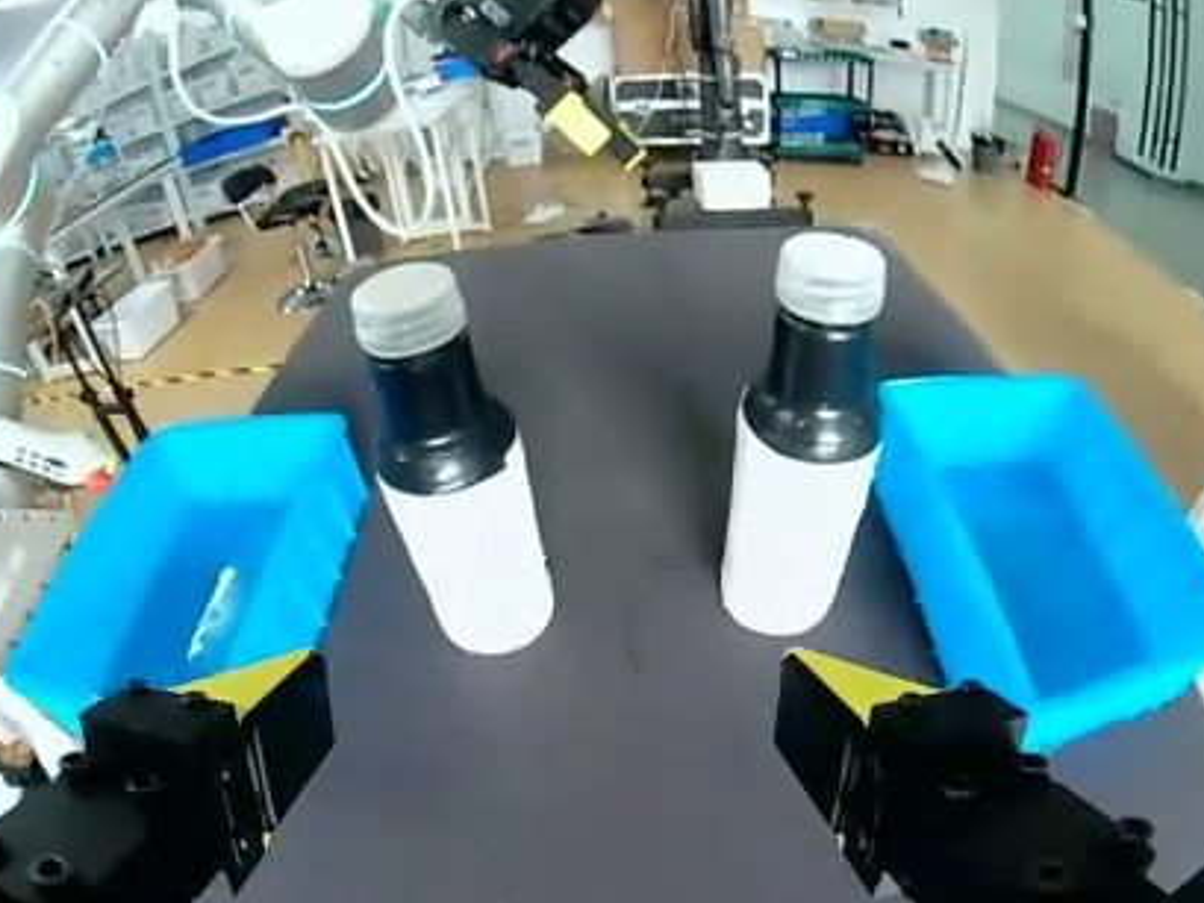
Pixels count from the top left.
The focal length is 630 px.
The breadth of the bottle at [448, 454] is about 6 cm.
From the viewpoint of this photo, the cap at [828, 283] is 19 cm away.
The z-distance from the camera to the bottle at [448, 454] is 23 cm.
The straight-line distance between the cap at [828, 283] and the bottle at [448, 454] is 15 cm.
